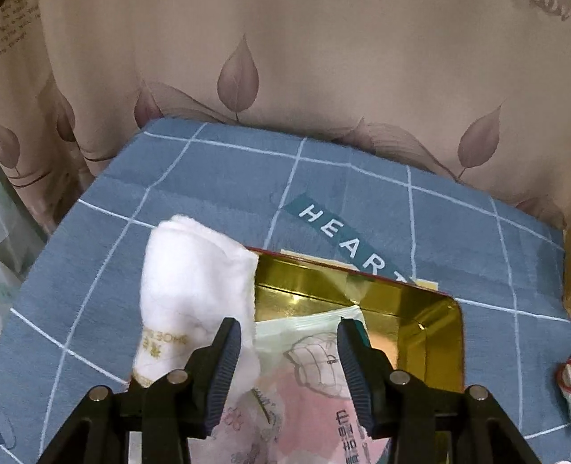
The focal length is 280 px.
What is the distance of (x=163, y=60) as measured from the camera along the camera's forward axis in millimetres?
262

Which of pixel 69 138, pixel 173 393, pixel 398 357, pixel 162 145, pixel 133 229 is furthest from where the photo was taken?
pixel 69 138

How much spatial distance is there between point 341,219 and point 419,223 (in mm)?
82

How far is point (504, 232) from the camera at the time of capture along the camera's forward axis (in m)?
0.253

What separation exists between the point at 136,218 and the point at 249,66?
0.196 metres

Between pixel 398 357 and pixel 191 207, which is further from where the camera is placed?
pixel 191 207

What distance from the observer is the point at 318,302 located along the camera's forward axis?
7.43 inches

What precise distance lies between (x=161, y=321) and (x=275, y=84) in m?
0.263

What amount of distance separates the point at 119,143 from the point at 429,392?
1.496ft

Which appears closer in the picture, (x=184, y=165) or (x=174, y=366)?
(x=174, y=366)

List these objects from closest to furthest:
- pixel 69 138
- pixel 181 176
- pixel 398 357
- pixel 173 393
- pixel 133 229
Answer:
pixel 173 393
pixel 398 357
pixel 133 229
pixel 181 176
pixel 69 138

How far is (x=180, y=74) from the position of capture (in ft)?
0.910

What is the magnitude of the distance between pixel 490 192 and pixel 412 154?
133 mm

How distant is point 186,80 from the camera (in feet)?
0.931

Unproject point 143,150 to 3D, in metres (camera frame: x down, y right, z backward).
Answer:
(-0.097, -0.164, -0.279)

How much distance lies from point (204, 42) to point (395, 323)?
0.329 meters

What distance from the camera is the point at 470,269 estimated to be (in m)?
0.219

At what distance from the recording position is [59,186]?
15.52 inches

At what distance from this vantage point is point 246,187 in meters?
0.257

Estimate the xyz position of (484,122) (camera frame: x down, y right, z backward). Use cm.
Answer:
(-12.9, 22.3, -23.2)

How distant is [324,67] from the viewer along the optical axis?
24.3 cm

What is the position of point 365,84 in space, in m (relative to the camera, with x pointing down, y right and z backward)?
(-0.154, 0.082, -0.248)

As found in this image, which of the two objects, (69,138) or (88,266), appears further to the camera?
(69,138)
